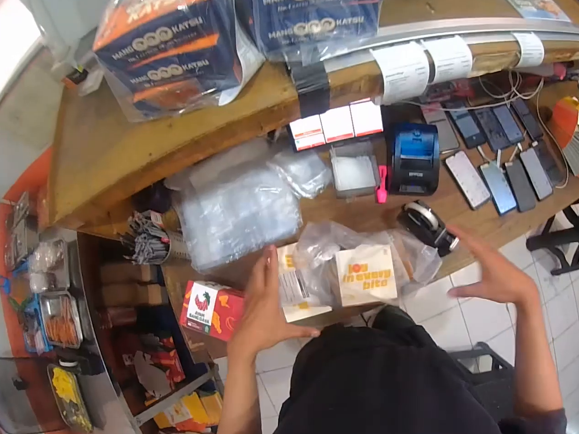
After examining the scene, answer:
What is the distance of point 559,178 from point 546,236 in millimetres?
793

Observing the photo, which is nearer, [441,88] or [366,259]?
[366,259]

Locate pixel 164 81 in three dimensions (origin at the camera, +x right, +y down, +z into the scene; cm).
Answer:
(-18.2, -18.3, 33.0)

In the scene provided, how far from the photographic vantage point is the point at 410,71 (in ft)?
1.119

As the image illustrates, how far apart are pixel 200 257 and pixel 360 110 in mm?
570

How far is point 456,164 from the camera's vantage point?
0.666 meters

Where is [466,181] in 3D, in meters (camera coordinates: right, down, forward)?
(0.478, -0.098, 0.653)

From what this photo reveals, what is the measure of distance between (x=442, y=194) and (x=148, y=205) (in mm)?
799

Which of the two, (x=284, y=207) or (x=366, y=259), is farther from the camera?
(x=284, y=207)

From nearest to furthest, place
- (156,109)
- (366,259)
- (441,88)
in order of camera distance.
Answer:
(156,109) → (366,259) → (441,88)

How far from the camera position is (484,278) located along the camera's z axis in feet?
1.100

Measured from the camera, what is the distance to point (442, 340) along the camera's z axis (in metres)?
1.264

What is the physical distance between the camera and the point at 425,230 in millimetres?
595

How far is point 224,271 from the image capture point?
74.5cm

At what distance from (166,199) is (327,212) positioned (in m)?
0.471

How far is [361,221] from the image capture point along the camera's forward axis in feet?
2.284

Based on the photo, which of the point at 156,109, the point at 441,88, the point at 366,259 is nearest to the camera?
the point at 156,109

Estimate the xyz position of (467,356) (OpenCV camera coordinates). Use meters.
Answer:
(0.830, 0.702, 1.045)

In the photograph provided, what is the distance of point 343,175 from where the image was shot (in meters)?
0.706

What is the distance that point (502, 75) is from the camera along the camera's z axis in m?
0.662

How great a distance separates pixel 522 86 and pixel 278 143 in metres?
0.953

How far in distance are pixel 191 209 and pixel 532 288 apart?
0.807 metres
